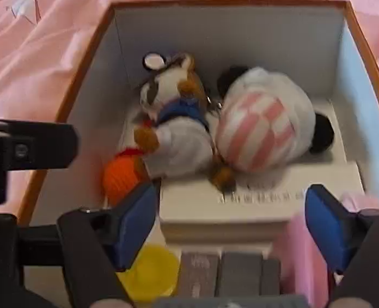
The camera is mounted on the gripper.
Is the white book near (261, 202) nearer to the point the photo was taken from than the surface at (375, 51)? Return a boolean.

True

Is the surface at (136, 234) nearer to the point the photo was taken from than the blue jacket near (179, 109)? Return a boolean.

True

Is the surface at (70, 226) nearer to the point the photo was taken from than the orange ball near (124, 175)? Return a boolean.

True

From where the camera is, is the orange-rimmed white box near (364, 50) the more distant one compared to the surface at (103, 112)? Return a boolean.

False

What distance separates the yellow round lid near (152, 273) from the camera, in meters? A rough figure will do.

I'd say 0.28 meters.

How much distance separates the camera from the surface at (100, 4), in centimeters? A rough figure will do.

It's about 51 centimeters away.

